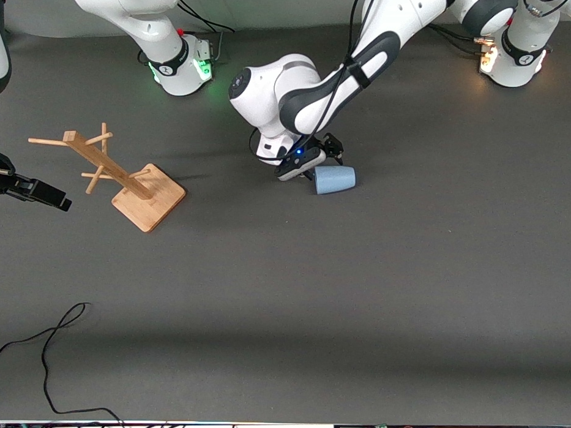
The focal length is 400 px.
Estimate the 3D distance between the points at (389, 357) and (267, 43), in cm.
103.7
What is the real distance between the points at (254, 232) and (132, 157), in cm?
45.7
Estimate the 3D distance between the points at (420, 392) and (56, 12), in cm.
158.5
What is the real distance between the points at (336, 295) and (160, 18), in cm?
86.9
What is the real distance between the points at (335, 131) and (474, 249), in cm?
51.8
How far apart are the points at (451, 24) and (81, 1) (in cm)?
105.7
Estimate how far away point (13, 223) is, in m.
1.144
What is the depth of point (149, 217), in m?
1.111
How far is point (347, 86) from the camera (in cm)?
70.9
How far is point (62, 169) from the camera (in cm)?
119.4
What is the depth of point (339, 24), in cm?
132.7
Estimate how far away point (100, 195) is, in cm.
115.6
